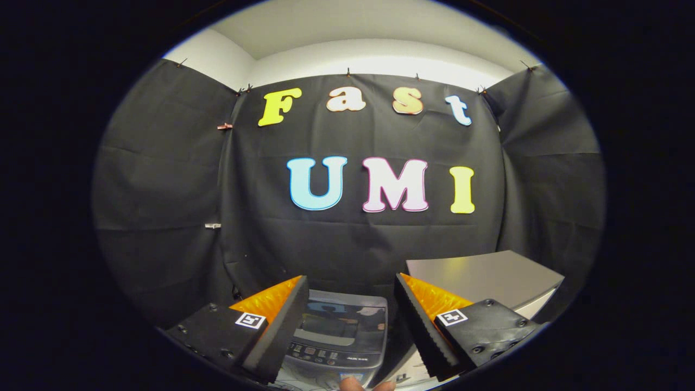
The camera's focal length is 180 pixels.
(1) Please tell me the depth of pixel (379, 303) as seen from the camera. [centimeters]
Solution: From the viewpoint of this photo, pixel (379, 303) is 50.4 cm away.
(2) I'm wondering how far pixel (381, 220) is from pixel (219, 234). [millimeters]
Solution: Measured point to point, pixel (219, 234) and pixel (381, 220) are 987 mm apart.
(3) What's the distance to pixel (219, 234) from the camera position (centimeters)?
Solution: Pixel (219, 234) sits 86.6 cm from the camera.
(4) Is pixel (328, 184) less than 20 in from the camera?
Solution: no
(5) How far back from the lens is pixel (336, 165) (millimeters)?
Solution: Seen from the camera, pixel (336, 165) lies at a depth of 918 mm.
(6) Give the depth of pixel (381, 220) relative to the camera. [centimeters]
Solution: In this image, the depth of pixel (381, 220) is roughly 90.2 cm.
